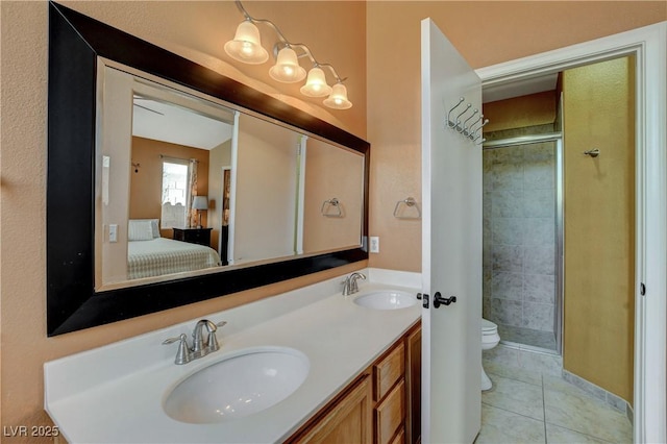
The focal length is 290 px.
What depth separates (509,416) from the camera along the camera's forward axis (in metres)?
1.87

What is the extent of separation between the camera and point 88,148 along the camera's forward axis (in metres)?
0.79

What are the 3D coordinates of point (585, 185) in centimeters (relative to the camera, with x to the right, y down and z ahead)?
(185, -27, 212)

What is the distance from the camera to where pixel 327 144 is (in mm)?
1756

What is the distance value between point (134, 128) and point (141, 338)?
652mm

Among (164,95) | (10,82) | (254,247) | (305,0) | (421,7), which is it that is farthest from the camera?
(421,7)

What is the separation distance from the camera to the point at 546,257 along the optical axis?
287 cm

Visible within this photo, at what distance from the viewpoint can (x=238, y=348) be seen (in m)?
1.03

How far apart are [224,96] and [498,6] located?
1668 mm

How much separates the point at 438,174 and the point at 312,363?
86cm

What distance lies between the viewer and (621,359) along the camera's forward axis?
191 centimetres

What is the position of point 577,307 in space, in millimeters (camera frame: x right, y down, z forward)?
(1847, 650, 2178)

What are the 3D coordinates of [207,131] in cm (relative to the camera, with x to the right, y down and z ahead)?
(-49, -35, 113)

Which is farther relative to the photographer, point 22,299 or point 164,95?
point 164,95

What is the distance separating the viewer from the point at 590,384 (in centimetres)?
208

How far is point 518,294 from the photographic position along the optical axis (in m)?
3.00

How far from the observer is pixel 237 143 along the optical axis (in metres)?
1.23

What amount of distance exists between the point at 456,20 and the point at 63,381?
246cm

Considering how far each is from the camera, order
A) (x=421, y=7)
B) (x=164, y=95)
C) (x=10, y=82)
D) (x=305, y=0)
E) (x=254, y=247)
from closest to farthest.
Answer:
(x=10, y=82), (x=164, y=95), (x=254, y=247), (x=305, y=0), (x=421, y=7)

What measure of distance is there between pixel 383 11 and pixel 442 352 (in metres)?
2.26

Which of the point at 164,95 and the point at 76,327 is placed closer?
the point at 76,327

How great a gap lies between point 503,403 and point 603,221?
57.0 inches

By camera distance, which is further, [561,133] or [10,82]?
[561,133]
